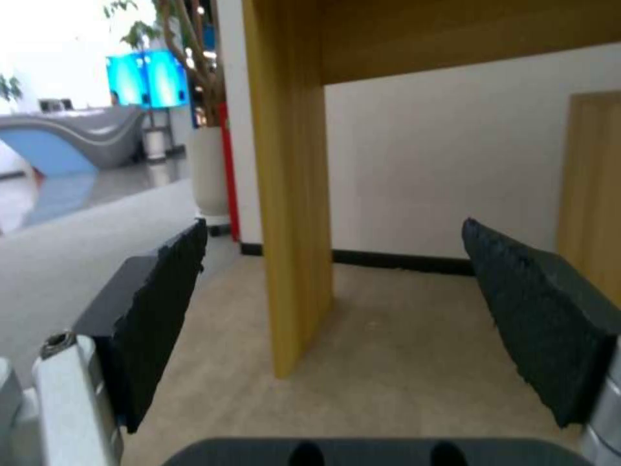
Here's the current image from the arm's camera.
A string stretched from point (475, 190) to point (341, 332) would measure 27.9in.
A string stretched from point (579, 166) to point (453, 400) would measure 20.2in.
A string stretched from point (302, 345) to point (195, 409) would measure 13.5in.
Comparing point (579, 166) with point (475, 190), the object at greater depth is point (475, 190).
